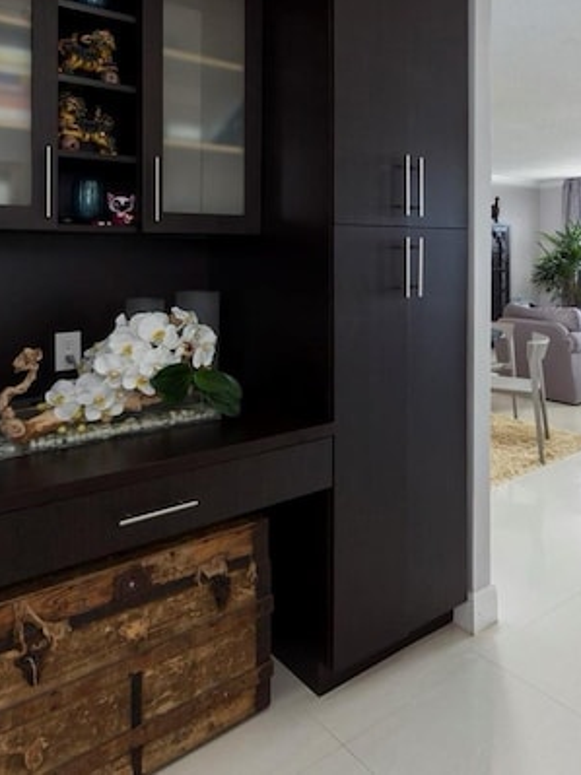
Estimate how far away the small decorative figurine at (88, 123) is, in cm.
177.2
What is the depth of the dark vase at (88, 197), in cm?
182.6
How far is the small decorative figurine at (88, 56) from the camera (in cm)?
177.1
